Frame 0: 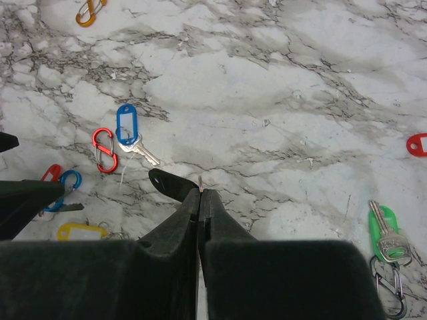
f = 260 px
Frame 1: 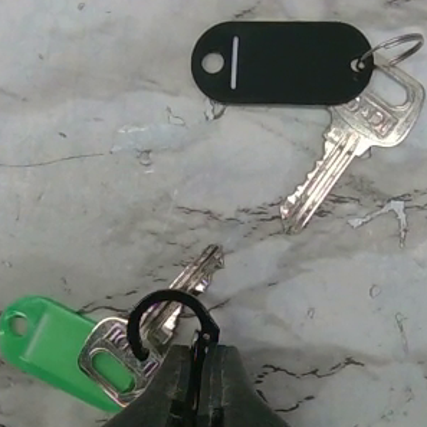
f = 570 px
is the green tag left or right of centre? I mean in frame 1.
left
